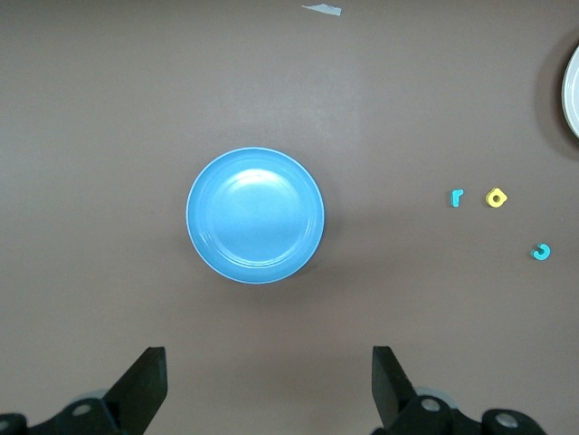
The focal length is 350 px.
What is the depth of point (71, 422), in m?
0.10
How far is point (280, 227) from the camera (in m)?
0.53
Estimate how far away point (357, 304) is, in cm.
55.3
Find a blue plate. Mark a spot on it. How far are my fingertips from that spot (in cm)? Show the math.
Where the fingertips would meet: pixel (270, 354), depth ≈ 16.4 cm
Blue plate: pixel (254, 203), depth ≈ 52.1 cm
Ahead = object depth - fingertip depth = 52.1 - 16.4 = 35.7 cm
Right of the fingertips ≈ -4.5 cm
Down from the fingertips ≈ -8.9 cm
Distance = √(ahead² + right² + down²) = √(35.7² + (-4.5)² + (-8.9)²) = 37.1 cm
